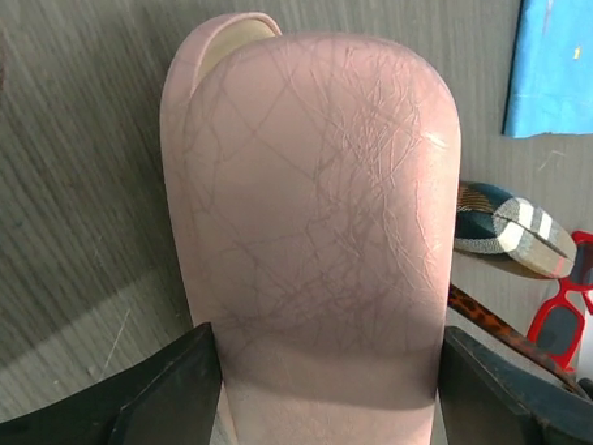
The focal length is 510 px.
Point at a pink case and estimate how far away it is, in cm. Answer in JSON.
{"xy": [310, 255], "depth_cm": 11.7}
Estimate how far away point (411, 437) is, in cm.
14.0
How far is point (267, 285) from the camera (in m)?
0.120
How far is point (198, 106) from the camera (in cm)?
11.0
